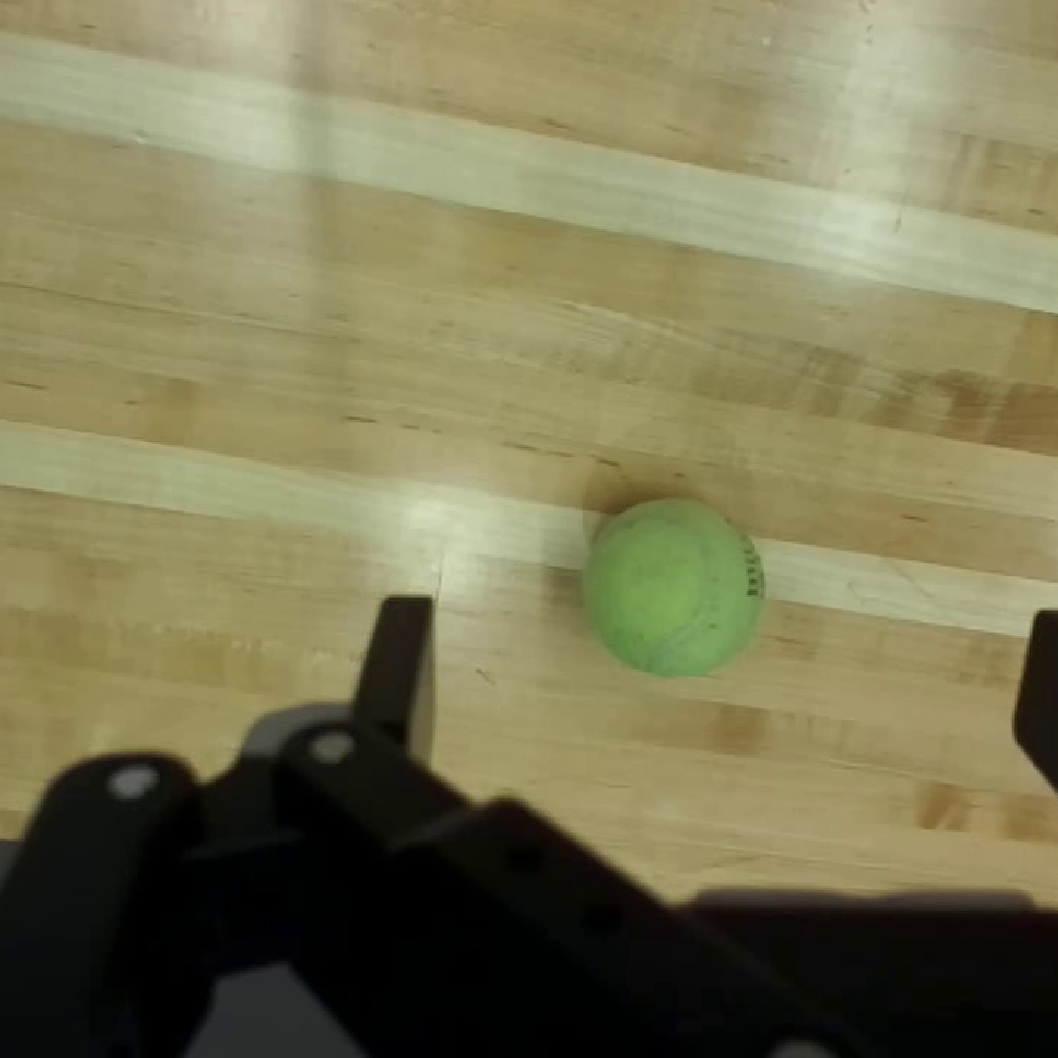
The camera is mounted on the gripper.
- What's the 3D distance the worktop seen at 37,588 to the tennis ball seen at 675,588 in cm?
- 24.5 cm
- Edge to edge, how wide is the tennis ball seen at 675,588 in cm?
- 6.4 cm
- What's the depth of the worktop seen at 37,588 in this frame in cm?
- 41.6 cm
